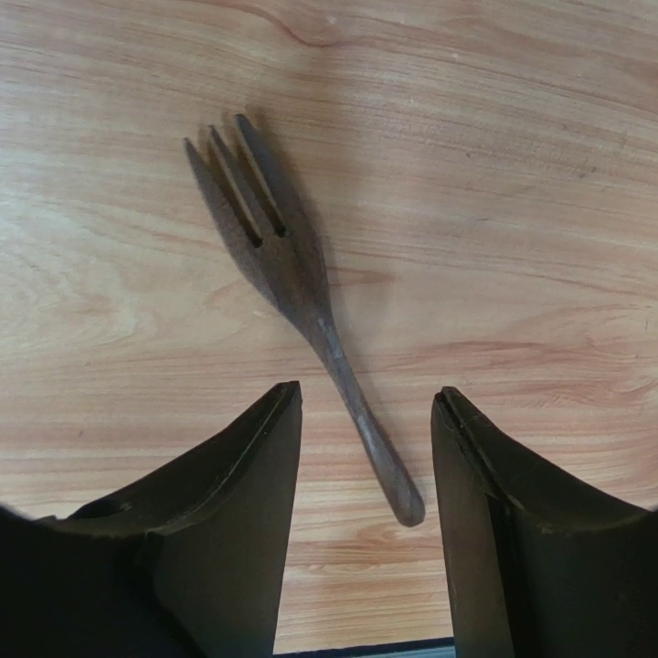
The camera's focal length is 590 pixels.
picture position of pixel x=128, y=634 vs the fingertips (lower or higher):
lower
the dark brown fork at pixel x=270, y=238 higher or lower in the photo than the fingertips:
higher
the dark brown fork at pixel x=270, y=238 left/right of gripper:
left
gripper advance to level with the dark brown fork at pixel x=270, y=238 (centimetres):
3.9
